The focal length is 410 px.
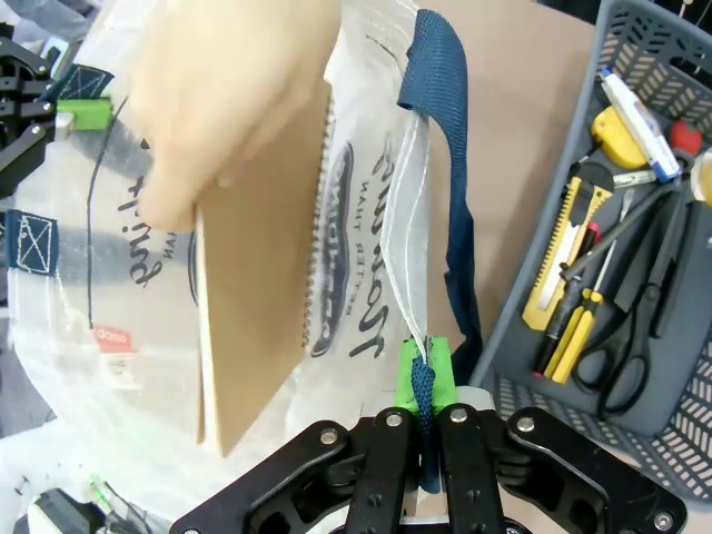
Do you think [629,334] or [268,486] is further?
[629,334]

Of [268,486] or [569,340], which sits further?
[569,340]

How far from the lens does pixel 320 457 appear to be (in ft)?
0.303

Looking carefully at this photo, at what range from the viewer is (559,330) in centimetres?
28.1

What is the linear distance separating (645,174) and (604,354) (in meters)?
0.150

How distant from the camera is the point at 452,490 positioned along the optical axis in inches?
3.00

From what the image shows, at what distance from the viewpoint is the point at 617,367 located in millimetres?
275

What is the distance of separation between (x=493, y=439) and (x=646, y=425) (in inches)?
11.74

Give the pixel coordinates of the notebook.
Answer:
(258,289)

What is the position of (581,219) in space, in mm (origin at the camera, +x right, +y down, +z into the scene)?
(171, -44, 265)

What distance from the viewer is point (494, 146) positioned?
1.079 feet

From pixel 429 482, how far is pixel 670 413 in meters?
0.316

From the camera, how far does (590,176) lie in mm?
262

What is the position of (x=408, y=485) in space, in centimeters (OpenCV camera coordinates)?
(1.4, 5.0, 8.8)

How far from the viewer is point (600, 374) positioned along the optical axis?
0.282 m

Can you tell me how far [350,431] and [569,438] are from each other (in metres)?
0.058

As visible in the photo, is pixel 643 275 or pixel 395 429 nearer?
pixel 395 429

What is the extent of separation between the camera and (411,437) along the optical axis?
9.9 cm
